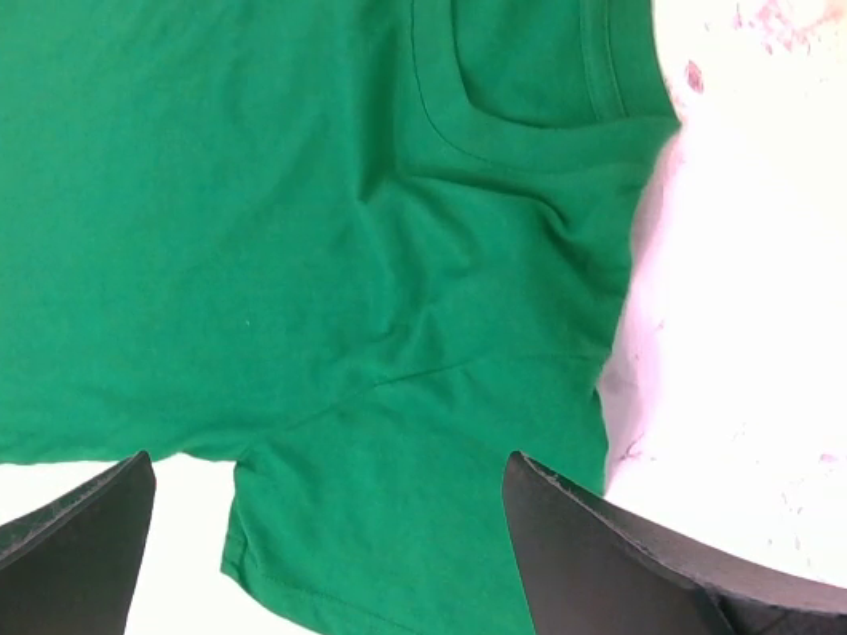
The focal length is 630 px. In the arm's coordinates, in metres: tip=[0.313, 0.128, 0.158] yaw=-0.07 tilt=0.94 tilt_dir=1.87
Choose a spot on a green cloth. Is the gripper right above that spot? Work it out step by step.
Green cloth: pixel (302, 240)
Going straight down, the gripper lands at: (469, 428)
Offset right in the picture ~ -0.080 m
Offset up in the picture ~ 0.090 m
Picture right, in the arm's axes = (cos(yaw), sin(yaw)) = (cos(-0.07), sin(-0.07)) = (0.998, -0.070)
Picture up, in the arm's axes = (-sin(yaw), cos(yaw)) = (0.070, 0.998)
Move = offset right * picture right + offset up * picture up = -0.080 * (0.998, -0.070) + 0.090 * (0.070, 0.998) = (-0.074, 0.095) m
New position = tip + move = (0.313, 0.128) + (-0.074, 0.095) = (0.239, 0.223) m
Distance to move = sqrt((-0.074)**2 + 0.095**2) = 0.120 m
Lined up (within 0.02 m)? 0.120 >= 0.02, so no
